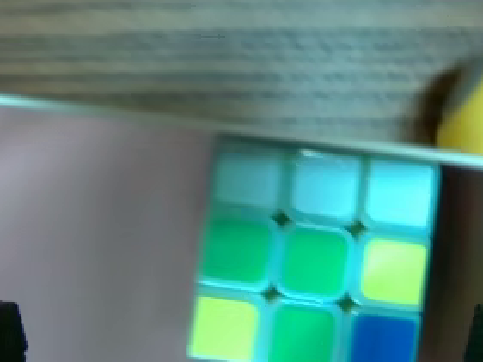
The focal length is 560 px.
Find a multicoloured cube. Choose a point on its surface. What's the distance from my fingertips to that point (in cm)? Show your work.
Where the fingertips would meet: at (234, 334), depth ≈ 9.5 cm
Multicoloured cube: at (311, 278), depth ≈ 13.6 cm
Ahead = object depth - fingertip depth = 13.6 - 9.5 = 4.1 cm
Right of the fingertips ≈ 1.9 cm
Down from the fingertips ≈ 0.2 cm
Total distance = sqrt(ahead^2 + right^2 + down^2) = sqrt(4.1^2 + 1.9^2 + 0.2^2) = 4.5 cm
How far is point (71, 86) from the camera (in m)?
0.193
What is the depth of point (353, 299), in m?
0.136
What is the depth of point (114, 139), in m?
0.193
